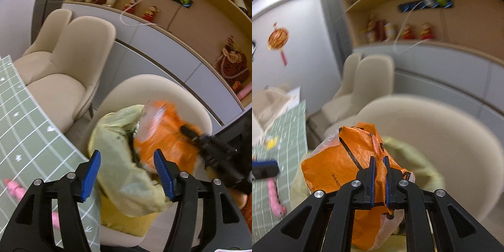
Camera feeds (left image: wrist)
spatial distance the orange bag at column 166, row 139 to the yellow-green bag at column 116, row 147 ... 3.2 in.
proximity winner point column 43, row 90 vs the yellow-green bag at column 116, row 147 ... The yellow-green bag at column 116, row 147.
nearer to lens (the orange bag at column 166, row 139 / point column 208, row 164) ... Point column 208, row 164.
